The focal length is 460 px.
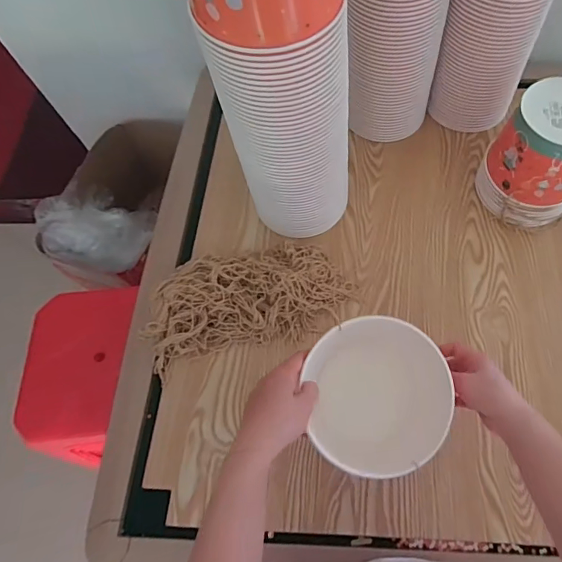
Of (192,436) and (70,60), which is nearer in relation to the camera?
(192,436)

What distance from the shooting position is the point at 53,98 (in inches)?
46.05

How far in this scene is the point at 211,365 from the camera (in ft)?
2.370

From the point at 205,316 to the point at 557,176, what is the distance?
0.566m

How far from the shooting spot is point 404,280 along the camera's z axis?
72.8 centimetres

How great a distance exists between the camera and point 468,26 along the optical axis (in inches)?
25.88

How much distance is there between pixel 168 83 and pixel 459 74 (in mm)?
836

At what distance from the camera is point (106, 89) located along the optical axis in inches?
47.95

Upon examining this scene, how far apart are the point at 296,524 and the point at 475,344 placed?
0.359 m

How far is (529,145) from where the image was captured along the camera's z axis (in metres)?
0.595

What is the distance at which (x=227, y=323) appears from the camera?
712 mm

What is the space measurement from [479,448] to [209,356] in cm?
41.3

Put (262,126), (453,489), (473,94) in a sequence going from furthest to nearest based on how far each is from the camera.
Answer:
(473,94)
(453,489)
(262,126)

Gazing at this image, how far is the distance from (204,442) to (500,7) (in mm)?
768

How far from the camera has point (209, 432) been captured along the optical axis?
68.9 cm

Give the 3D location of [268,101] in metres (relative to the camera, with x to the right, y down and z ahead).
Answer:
(-0.012, -0.202, 0.505)

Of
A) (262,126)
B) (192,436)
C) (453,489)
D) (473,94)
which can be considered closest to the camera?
(262,126)

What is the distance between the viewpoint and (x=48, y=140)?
204.6 centimetres

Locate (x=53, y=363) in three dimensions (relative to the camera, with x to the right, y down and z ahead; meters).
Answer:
(-0.436, 0.158, 0.985)

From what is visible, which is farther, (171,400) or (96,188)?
(96,188)

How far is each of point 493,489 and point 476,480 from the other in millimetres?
24

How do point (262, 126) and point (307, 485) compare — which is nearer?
point (262, 126)

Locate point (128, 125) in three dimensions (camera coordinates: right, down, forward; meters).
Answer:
(-0.401, -0.423, 1.270)
